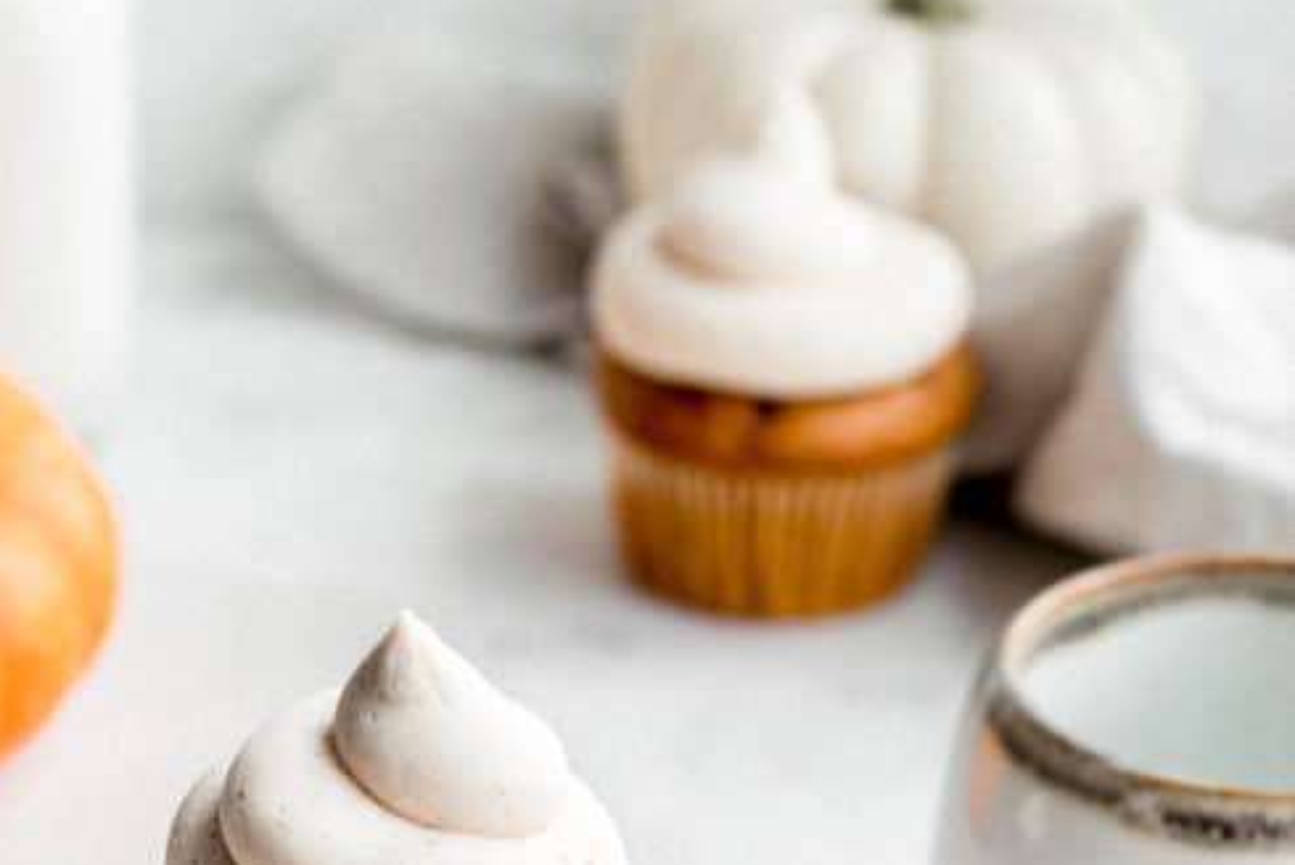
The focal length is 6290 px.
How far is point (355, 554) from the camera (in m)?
1.23
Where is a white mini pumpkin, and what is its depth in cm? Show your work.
Position in the image: (921, 78)
Edge pixels: (643, 33), (1190, 120)
Apparent size = sqrt((1190 - 643)^2 + (120 - 33)^2) = 554 px
Physical size: about 11.0 cm
Distance = focal length * physical size / apparent size = 6290 * 11.0 / 554 = 124.9 cm
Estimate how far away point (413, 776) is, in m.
0.84
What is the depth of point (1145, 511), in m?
1.18
